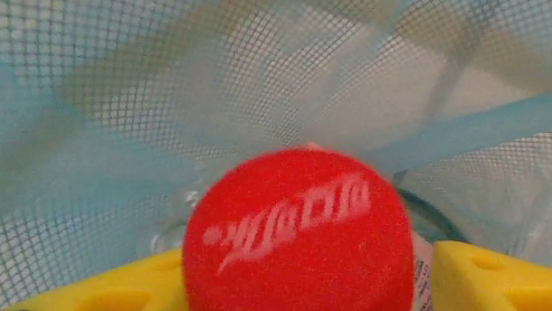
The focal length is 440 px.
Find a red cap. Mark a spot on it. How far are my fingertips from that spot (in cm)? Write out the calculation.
Where the fingertips would meet: pixel (328, 265), depth ≈ 9.3 cm
Red cap: pixel (297, 251), depth ≈ 6.6 cm
Forward = object depth − fingertip depth = 6.6 − 9.3 = -2.7 cm
Right of the fingertips ≈ -0.5 cm
Down from the fingertips ≈ -1.2 cm
Total distance = √(forward² + right² + down²) = √((-2.7)² + (-0.5)² + (-1.2)²) = 3.0 cm
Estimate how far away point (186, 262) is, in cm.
6.8
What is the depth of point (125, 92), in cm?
14.9
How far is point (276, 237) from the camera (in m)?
0.067
